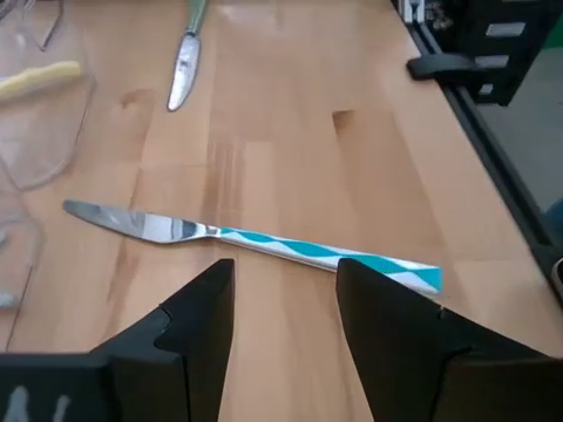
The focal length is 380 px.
The estimated depth of pixel (531, 321) from the camera is 189 millimeters.
The depth of pixel (290, 136) is 281 millimeters.
Measured from the camera, the blue-handled knife @ (260, 242) is 211 millimeters away.
